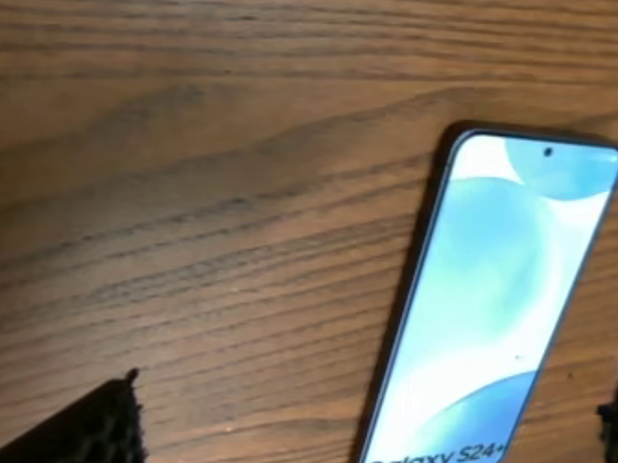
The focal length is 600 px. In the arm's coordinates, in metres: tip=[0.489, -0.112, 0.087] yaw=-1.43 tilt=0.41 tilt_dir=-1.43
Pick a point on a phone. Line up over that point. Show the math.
Phone: pixel (522, 190)
Where the gripper would land: (227, 188)
Gap right in the picture ≈ 0.098 m
Gap up in the picture ≈ -0.014 m
Picture right, in the arm's axes = (cos(yaw), sin(yaw)) = (cos(-1.43), sin(-1.43)) = (0.140, -0.990)
Picture up, in the arm's axes = (-sin(yaw), cos(yaw)) = (0.990, 0.140)
Move = gap right · picture right + gap up · picture up = 0.098 · (0.140, -0.990) + (-0.014) · (0.990, 0.140) = (0.000, -0.099) m
New position = tip + move = (0.489, -0.112) + (0.000, -0.099) = (0.489, -0.211) m
Length of the move = √(0.000² + (-0.099)²) = 0.099 m
Lined up before the move (within 0.02 m)? 0.099 ≥ 0.02, so no
